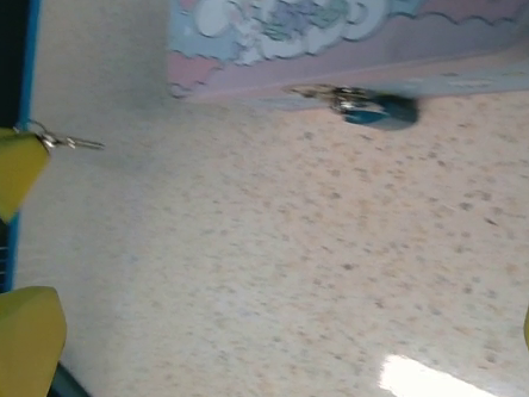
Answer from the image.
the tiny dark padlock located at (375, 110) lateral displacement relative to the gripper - right: 3.6 centimeters
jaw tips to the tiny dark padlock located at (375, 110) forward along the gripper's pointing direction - 11.3 centimeters
